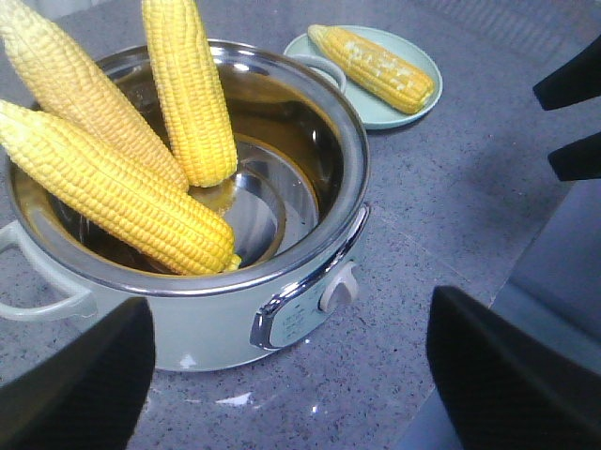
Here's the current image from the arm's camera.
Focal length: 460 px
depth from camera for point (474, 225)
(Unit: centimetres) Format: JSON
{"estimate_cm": 47.7}

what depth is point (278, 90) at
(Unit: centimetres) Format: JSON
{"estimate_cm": 39.6}

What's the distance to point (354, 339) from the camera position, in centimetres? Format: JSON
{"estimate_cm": 38.7}

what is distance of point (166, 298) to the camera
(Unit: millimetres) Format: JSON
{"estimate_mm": 250}

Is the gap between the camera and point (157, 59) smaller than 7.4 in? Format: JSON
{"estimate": false}

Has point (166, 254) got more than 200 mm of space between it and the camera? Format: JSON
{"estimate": true}

